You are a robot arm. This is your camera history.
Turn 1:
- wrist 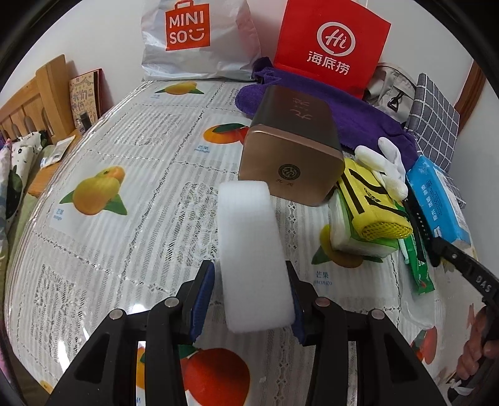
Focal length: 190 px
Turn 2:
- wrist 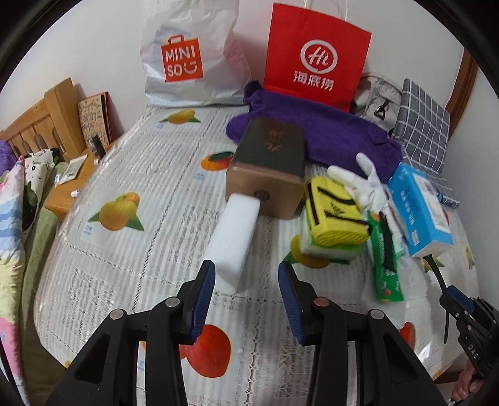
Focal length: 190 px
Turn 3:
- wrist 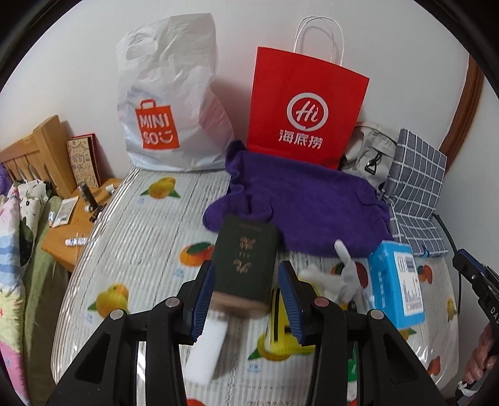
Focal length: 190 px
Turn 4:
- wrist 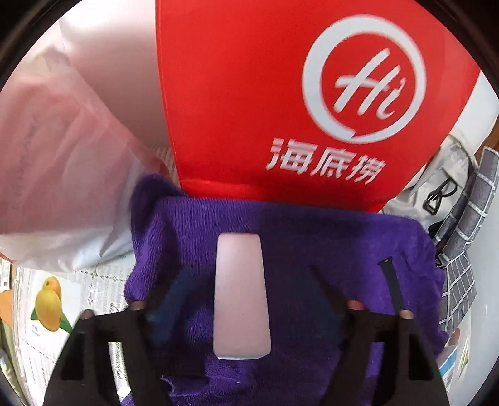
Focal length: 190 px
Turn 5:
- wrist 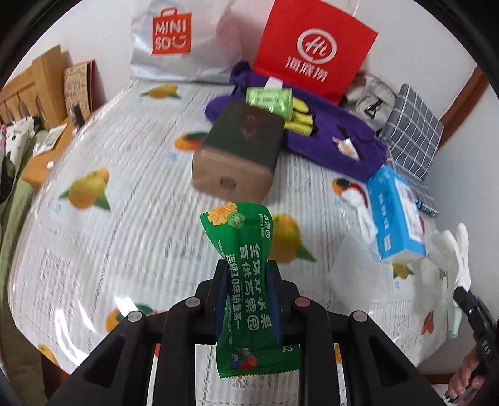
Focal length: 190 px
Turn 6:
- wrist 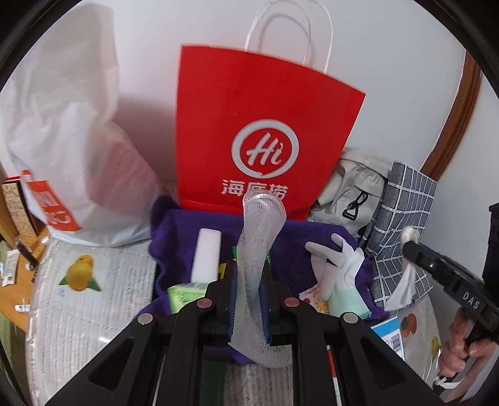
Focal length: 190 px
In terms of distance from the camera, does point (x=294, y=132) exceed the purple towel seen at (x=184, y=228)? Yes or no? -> No
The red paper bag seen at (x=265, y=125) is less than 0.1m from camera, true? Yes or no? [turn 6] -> No
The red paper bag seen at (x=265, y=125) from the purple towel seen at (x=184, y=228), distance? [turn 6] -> 0.191m
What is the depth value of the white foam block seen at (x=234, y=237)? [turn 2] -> 0.156m
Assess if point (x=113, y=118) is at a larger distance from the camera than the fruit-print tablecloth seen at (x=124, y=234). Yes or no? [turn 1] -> Yes
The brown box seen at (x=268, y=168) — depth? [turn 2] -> 0.184m
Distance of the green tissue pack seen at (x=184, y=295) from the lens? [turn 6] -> 0.192m
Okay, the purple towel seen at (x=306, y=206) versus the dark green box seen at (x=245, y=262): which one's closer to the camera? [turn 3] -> The dark green box
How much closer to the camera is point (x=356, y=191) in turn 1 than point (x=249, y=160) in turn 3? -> 0.268m
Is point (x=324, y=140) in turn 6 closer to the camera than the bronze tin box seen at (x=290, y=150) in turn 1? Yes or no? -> No
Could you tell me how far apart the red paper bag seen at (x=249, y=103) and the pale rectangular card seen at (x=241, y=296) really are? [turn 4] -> 0.105m
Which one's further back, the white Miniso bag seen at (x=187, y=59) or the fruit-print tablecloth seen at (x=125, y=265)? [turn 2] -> The white Miniso bag
